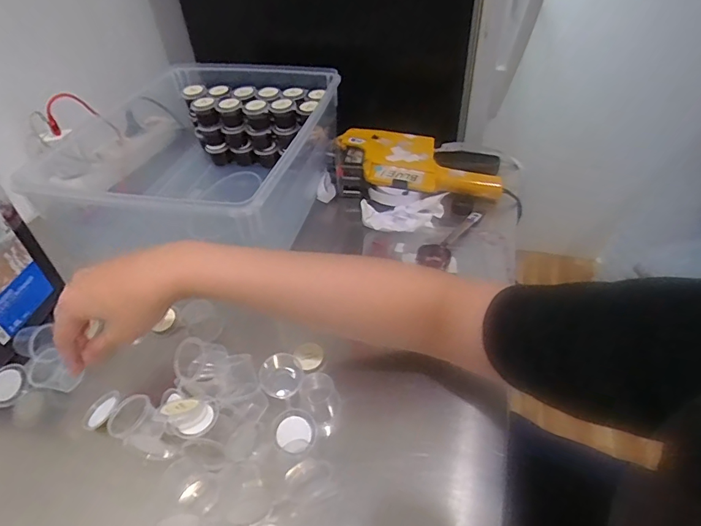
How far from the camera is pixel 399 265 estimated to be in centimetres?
37.8

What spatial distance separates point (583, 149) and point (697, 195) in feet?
1.32

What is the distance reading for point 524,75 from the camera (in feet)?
3.28

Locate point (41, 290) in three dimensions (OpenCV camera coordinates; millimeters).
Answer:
(-343, 30, 495)

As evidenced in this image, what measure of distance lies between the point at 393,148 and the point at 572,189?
100.4 cm

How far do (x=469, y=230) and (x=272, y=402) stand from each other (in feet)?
1.05

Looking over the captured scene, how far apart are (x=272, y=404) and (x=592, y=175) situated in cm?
136.7

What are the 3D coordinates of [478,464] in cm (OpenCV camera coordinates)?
(10.4, 16.4, 36.2)

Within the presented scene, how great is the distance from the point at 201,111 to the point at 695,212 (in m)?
1.50

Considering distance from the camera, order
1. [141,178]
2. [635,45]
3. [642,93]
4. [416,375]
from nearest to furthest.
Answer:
[416,375] → [141,178] → [635,45] → [642,93]

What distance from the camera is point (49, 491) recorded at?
0.38 meters

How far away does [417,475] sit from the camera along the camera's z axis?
0.36 meters

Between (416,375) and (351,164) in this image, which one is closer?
(416,375)

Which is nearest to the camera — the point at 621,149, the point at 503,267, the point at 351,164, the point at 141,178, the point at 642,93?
the point at 503,267

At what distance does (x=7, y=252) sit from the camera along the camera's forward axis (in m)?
0.45

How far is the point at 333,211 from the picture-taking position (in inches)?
24.20

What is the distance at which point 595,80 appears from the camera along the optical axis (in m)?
0.99

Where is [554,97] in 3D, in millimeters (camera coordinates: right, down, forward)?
(486, -394, 1061)

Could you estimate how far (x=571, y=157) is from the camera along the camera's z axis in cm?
131.6

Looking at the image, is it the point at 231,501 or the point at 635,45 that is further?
the point at 635,45

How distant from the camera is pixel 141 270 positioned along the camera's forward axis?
1.086 feet

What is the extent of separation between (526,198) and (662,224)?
1.605 ft

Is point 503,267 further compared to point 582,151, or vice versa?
point 582,151
